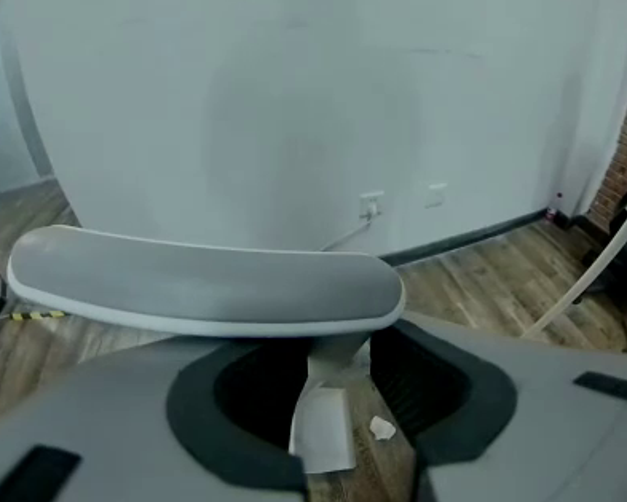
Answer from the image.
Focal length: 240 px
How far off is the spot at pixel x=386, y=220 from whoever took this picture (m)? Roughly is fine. 0.89 metres
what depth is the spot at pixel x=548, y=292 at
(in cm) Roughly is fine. 87 centimetres
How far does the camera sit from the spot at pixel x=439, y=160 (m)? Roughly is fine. 0.75 metres
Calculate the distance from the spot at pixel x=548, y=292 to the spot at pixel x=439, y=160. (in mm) 864 millimetres
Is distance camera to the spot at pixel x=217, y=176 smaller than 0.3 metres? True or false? false
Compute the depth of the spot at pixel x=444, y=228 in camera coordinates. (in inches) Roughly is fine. 40 inches
